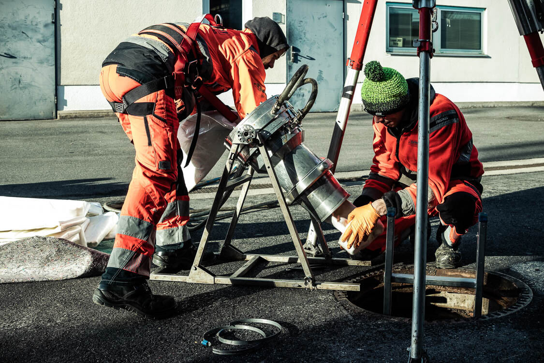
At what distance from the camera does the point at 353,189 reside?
19.1 ft

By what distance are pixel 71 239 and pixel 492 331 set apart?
8.48 feet

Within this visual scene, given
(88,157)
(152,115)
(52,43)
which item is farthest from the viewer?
(52,43)

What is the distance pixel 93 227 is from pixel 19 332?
1.49 m

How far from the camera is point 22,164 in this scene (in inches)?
288

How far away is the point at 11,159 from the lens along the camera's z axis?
7656mm

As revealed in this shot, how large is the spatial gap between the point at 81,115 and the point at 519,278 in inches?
422

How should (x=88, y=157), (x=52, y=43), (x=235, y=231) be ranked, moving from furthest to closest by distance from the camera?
(x=52, y=43)
(x=88, y=157)
(x=235, y=231)

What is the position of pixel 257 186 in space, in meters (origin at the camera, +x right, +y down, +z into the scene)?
(-0.15, 0.05, 6.12)

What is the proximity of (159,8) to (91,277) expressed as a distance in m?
10.2

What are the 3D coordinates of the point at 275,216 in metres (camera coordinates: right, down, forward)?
(0.03, 0.29, 4.94)

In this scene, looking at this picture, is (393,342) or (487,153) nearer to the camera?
(393,342)

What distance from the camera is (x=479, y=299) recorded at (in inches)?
113

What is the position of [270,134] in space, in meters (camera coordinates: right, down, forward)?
(-0.01, -0.25, 3.07)

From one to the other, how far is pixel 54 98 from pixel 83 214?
9035 millimetres

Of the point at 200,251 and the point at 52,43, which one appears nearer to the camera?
the point at 200,251

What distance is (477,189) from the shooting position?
12.0ft

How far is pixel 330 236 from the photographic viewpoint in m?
4.39

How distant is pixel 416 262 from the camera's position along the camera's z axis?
1934 mm

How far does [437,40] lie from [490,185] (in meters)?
10.3

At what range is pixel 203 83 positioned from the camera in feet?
11.2

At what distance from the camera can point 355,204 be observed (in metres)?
3.96

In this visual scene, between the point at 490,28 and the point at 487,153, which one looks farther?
the point at 490,28
